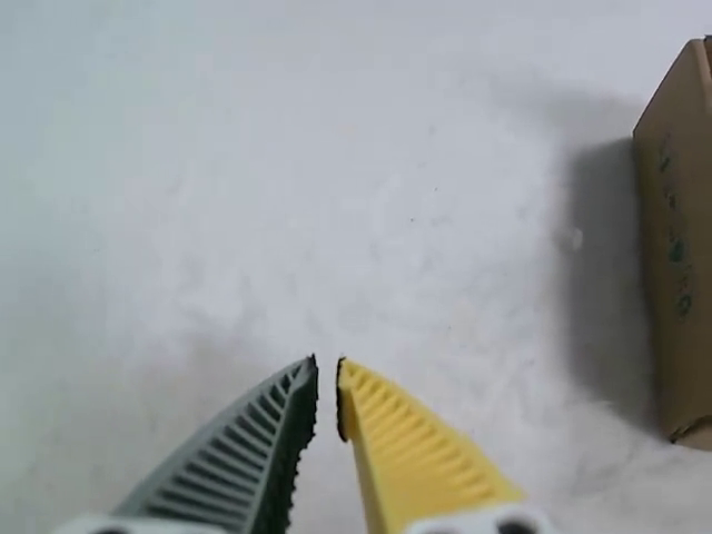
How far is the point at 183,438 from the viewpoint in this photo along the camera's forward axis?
163 mm

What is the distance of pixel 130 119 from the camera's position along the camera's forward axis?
0.230 metres

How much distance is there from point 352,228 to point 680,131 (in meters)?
0.132

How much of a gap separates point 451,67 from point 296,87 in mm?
79

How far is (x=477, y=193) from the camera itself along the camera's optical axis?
0.214 m

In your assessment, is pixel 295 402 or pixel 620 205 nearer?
pixel 295 402

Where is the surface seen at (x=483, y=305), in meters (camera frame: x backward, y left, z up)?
(-0.188, -0.047, -0.014)

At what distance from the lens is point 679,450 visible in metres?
0.165

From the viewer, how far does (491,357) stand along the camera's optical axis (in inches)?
7.03

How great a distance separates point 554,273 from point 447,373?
6.0cm

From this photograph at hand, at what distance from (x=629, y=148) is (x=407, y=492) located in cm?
20.5

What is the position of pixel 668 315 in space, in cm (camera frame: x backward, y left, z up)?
(-17.8, -11.0, -1.7)

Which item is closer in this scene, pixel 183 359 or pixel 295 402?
pixel 295 402

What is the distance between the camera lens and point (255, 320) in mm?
183

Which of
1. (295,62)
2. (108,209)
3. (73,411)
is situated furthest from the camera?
(295,62)

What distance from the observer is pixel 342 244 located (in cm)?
20.0

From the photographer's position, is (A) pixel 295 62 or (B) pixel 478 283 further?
(A) pixel 295 62

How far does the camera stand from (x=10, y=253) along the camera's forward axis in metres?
0.195

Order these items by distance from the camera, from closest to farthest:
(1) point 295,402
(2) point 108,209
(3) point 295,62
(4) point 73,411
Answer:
(1) point 295,402
(4) point 73,411
(2) point 108,209
(3) point 295,62

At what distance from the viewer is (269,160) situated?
0.220 meters

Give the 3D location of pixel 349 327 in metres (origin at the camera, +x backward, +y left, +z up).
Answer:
(-0.183, 0.003, -0.022)

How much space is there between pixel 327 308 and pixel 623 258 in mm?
119

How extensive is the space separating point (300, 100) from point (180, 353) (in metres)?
0.131
